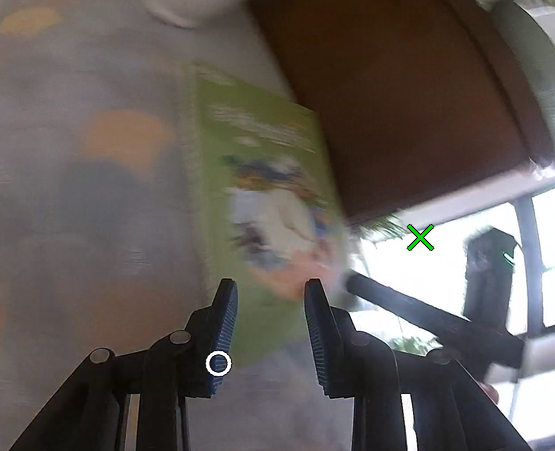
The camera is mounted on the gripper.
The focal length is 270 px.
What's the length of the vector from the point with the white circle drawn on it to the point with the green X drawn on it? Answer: 65.9 in
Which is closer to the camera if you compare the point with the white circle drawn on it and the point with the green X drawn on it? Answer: The point with the white circle drawn on it
